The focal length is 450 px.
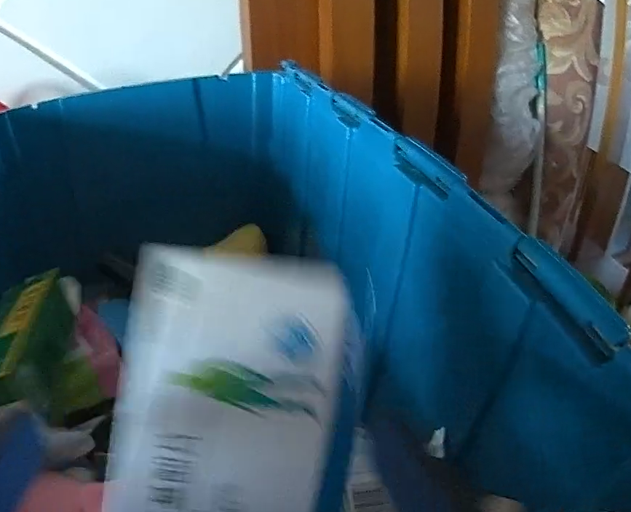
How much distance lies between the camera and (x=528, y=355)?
0.531 ft

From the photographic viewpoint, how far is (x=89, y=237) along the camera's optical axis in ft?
1.723

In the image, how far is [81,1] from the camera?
582mm

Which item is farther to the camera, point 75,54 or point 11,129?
point 75,54

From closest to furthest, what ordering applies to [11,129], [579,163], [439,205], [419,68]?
[439,205] < [11,129] < [419,68] < [579,163]

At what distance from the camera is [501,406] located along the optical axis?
0.175 meters

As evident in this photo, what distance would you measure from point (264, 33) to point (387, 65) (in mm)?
223

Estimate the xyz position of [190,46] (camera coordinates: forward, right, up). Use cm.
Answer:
(70.1, -19.9, 36.8)

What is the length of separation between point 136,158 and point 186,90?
0.337 ft

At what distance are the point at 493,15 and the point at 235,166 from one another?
0.600 metres

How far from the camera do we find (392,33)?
70.6 cm

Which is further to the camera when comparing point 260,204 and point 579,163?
point 579,163

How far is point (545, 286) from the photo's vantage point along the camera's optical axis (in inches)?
6.17

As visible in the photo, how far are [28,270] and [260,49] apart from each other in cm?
47.7

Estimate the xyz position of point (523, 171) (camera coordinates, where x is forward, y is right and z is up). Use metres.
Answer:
(0.909, 0.468, 0.187)

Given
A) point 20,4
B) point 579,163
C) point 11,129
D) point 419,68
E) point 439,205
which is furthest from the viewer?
point 579,163

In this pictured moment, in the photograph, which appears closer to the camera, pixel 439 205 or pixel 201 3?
pixel 439 205

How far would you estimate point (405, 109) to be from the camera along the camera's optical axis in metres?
0.768

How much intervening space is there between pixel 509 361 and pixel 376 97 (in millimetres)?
668

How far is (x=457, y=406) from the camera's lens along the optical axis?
207mm

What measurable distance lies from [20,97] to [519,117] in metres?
0.950

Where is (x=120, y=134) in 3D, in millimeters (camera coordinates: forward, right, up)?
(481, -223, 148)

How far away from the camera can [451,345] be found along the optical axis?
0.705 ft
